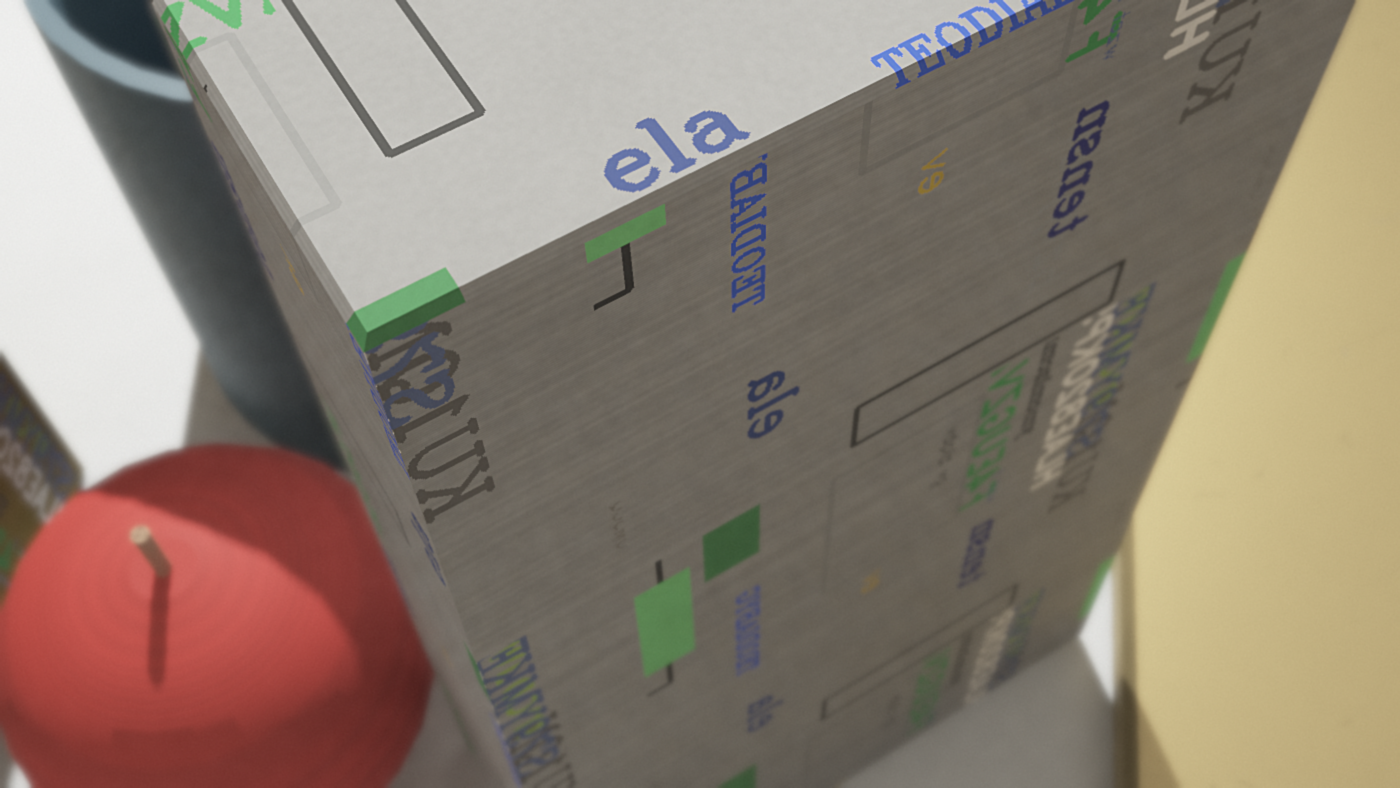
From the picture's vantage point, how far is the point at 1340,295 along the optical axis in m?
0.292

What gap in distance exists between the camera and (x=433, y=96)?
0.388ft

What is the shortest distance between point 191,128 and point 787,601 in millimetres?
100

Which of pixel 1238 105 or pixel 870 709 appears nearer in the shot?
pixel 1238 105

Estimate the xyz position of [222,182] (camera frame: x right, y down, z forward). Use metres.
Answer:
(-0.065, -0.029, 0.223)

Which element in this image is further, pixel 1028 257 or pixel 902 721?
pixel 902 721

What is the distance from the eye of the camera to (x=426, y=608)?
0.182 meters

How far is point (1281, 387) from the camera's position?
28.3 centimetres

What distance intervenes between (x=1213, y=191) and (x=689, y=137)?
0.233 ft

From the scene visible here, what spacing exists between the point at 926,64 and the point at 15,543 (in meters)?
0.206

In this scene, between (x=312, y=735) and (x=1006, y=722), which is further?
(x=1006, y=722)

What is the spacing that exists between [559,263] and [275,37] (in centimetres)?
3.0

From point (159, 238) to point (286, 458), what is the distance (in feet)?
0.134

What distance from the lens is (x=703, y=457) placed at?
146 mm

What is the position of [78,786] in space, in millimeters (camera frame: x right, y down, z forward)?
(-83, 52, 217)

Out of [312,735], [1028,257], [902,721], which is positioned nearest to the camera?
[1028,257]

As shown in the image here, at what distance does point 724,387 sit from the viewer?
0.138 metres

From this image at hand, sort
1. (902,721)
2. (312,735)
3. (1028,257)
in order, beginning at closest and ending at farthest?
(1028,257)
(312,735)
(902,721)

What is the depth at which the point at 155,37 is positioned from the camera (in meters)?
0.272

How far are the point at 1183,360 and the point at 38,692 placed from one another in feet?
0.505

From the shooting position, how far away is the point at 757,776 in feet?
0.756

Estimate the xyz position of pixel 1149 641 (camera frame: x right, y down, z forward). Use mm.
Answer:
(71, 39, 259)

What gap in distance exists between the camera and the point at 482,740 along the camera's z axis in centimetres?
21.1
